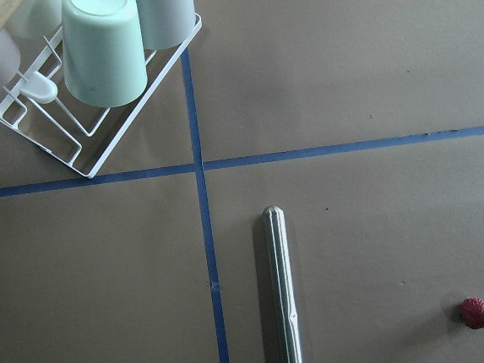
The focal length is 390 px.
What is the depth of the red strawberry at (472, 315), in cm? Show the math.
Physical size ≈ 3.1 cm
Edge pixels: (472, 298), (472, 328)
Size in pixels = 328 − 298 = 30 px
Depth = focal length × physical size ÷ size in pixels = 390 × 3.1 ÷ 30 = 40.3 cm
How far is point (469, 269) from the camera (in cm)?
43.1
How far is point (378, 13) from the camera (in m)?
0.467
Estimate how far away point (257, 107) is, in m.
0.452
